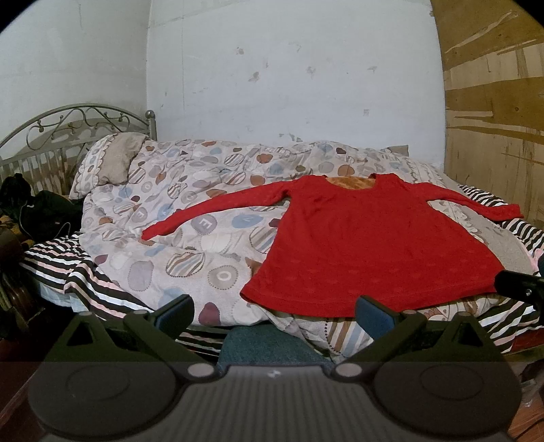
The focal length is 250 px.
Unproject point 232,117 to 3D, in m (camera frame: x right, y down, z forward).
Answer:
(-0.320, -0.886, 1.736)

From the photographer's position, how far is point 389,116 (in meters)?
1.50

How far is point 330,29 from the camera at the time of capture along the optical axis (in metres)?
1.32

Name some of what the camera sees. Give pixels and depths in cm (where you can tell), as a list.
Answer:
- bed (51, 269)
- patterned duvet (218, 241): 48.9 cm

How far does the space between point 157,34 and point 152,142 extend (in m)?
1.45

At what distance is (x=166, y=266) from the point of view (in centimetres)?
43.8

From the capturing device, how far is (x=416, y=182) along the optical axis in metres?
0.77

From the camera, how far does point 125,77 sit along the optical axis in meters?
1.43

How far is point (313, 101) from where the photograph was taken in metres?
1.58

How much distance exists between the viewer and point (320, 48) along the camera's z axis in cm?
140.0

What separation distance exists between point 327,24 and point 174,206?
168.9 cm

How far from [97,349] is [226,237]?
43.3cm

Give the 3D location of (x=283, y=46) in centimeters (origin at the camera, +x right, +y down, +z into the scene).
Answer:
(6.1, -135.8, 144.3)

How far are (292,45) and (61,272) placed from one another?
6.137 feet

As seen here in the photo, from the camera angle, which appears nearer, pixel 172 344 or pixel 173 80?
pixel 172 344

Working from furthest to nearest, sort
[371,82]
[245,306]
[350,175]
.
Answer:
[371,82]
[350,175]
[245,306]

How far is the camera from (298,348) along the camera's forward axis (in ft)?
0.86

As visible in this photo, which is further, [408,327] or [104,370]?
[408,327]
